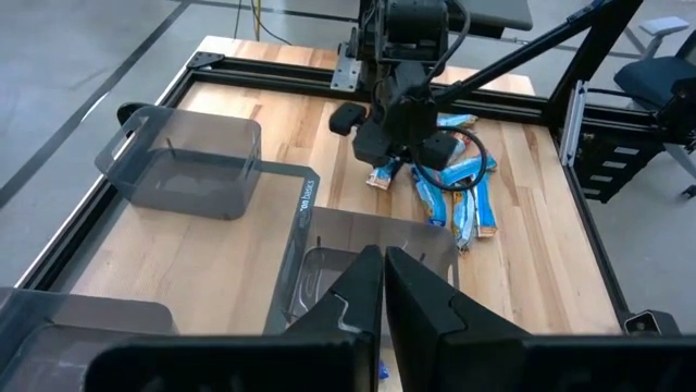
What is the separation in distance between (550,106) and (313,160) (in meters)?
0.470

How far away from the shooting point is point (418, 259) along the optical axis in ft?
1.572

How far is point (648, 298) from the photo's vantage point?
1.460 meters

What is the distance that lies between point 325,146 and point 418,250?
0.847ft

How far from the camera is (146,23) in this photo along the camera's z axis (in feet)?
8.295

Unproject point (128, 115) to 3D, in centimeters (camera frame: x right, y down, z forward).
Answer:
(-38.0, -14.2, 59.7)

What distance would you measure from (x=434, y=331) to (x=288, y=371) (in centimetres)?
3.3

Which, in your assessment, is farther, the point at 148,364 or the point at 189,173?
the point at 189,173

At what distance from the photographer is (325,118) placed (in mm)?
669

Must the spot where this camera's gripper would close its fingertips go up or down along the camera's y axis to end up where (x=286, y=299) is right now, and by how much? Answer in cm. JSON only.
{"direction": "down", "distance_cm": 10.7}

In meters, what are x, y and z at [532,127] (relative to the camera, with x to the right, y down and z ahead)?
(0.358, -0.141, 0.692)

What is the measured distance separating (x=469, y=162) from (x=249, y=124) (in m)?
0.356

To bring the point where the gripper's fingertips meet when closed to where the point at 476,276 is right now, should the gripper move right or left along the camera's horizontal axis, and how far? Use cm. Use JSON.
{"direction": "right", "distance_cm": 16.3}

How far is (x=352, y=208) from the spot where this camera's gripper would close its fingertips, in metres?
0.430

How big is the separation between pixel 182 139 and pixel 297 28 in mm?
2374

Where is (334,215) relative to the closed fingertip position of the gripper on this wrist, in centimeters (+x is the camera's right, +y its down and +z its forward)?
(-3.1, 0.1, 34.5)

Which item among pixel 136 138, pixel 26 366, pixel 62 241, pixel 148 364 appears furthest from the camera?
pixel 136 138

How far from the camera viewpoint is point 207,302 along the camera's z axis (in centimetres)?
43.4

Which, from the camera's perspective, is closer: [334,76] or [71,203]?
[334,76]

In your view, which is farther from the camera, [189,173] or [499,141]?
[499,141]

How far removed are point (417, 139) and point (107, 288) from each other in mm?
422

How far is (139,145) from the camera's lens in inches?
21.48

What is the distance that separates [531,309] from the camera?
17.98 inches

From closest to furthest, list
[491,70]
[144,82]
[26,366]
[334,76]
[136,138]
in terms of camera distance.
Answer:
[26,366]
[136,138]
[491,70]
[334,76]
[144,82]

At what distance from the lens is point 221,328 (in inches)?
16.35

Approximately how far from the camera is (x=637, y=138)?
692 mm

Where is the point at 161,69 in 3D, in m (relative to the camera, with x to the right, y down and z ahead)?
(-1.192, -0.818, 2.198)
